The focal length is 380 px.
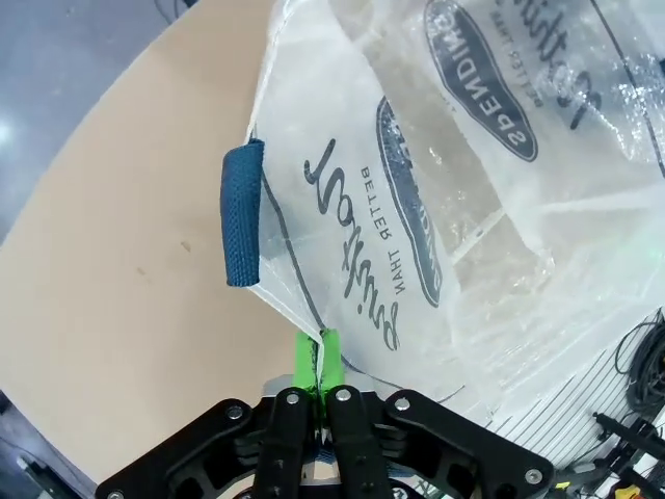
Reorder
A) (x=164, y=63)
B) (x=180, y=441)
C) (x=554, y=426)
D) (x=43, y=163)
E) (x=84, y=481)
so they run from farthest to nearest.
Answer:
(x=84, y=481)
(x=43, y=163)
(x=554, y=426)
(x=164, y=63)
(x=180, y=441)

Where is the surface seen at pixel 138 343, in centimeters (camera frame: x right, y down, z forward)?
(-21.7, 10.0, 37.5)

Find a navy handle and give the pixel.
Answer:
(241, 213)

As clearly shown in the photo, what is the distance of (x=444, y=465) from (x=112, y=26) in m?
1.634

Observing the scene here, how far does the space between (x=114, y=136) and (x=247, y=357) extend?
0.281 metres

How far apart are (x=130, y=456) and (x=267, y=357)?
0.248 m

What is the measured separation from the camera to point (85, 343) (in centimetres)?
36.9

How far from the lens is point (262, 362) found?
0.390 metres

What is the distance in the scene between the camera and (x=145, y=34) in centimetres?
111.2

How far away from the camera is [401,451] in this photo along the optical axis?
0.101 m

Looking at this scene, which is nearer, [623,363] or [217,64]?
[217,64]

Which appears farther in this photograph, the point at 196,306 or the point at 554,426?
the point at 554,426

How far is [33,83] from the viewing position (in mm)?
1077

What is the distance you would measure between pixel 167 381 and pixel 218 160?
0.822 ft

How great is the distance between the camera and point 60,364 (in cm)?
36.8

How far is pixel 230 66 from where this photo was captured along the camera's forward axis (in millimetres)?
348

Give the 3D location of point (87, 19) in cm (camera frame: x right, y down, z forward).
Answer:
(-98.8, -94.9, 106.7)

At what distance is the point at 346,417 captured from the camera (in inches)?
3.81
